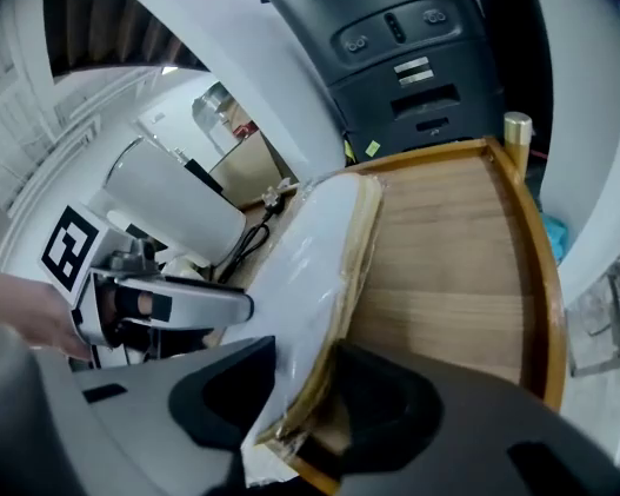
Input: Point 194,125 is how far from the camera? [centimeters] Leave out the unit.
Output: 250.6
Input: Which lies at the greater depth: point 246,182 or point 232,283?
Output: point 246,182
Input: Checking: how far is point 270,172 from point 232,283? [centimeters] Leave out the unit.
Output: 54.0
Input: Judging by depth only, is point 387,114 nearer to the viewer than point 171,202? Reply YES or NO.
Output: NO.
